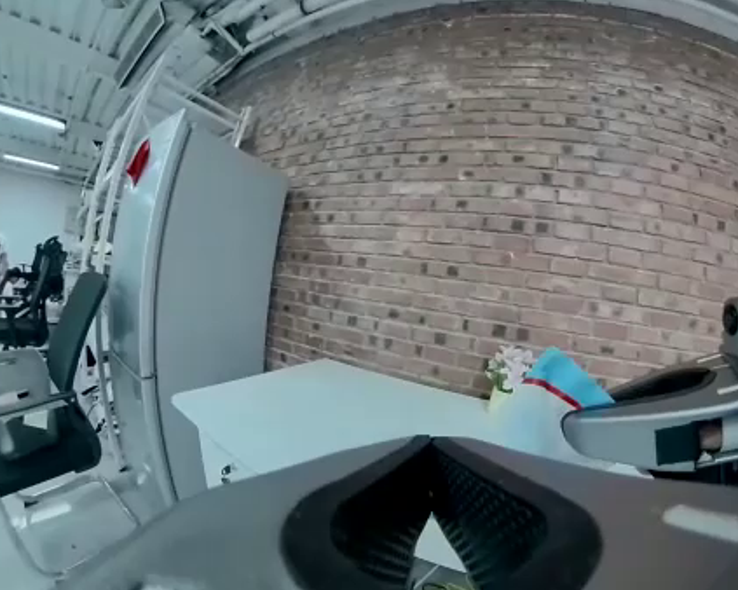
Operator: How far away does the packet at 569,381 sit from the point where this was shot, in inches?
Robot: Around 4.7 inches
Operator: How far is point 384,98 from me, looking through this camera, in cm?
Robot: Around 100.6 centimeters
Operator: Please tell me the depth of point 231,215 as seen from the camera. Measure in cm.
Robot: Around 92.7 centimeters
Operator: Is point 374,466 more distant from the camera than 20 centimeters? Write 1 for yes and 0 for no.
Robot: 0
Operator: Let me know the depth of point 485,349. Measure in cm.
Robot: Around 76.0 centimeters
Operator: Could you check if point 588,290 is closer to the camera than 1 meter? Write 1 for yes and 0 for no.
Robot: 1
